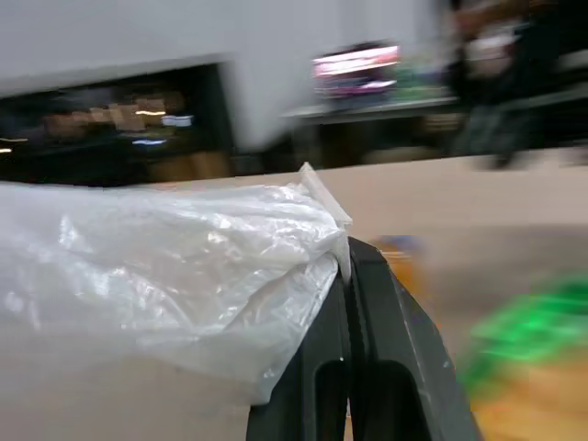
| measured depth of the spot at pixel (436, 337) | 0.067 m |
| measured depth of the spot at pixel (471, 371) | 0.193 m |
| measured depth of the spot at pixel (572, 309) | 0.217 m |
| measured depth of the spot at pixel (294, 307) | 0.071 m |
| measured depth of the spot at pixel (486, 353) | 0.201 m |
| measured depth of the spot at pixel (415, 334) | 0.066 m |
